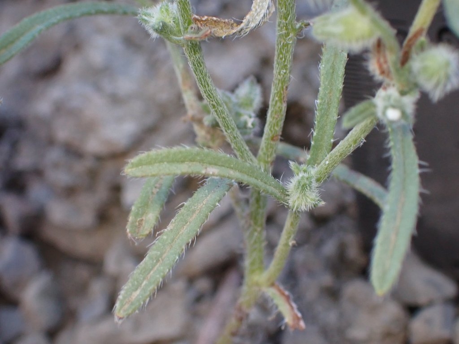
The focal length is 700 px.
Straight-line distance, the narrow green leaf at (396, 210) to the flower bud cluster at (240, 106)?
1.2 inches
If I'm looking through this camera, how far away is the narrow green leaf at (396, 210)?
2.5 inches
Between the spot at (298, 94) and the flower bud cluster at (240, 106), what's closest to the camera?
the flower bud cluster at (240, 106)
